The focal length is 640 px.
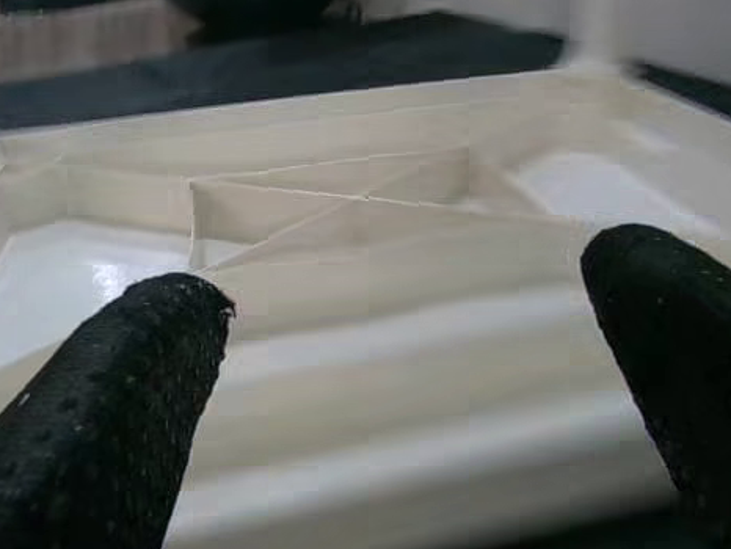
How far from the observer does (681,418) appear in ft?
0.264

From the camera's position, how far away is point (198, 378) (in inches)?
3.54

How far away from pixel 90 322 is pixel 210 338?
0.068ft

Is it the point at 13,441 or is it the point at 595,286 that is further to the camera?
the point at 595,286

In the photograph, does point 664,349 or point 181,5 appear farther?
point 181,5

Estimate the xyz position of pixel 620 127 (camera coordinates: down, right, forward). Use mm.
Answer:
(-88, 153, 375)

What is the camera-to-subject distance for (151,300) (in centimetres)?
8.6

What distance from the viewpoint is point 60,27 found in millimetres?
1017

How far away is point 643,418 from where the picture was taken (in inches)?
3.53

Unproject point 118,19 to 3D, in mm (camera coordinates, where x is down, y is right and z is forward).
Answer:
(-426, -412, 1046)

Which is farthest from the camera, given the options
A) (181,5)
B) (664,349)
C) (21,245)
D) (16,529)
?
(181,5)

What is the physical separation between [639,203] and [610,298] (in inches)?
9.61

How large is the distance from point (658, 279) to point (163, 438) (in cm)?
6.5

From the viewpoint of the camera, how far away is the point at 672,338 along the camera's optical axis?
0.081 m

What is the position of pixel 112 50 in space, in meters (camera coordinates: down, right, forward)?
(-0.377, -0.426, 1.058)

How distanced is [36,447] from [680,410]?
7.3 centimetres

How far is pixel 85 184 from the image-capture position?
325mm

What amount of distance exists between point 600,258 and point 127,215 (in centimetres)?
26.7

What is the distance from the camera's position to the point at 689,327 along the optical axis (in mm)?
76

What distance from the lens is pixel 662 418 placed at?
84mm

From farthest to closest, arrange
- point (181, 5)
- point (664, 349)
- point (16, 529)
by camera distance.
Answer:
point (181, 5)
point (664, 349)
point (16, 529)
